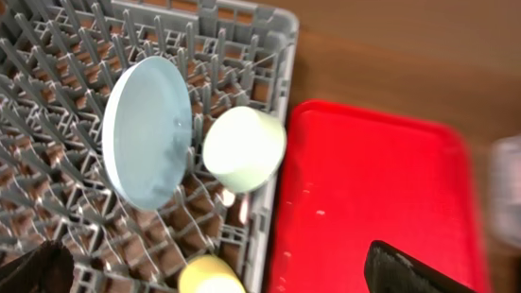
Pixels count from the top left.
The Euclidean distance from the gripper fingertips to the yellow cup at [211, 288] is 24.8 cm.
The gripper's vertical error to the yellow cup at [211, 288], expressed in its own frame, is 19.7 cm down.
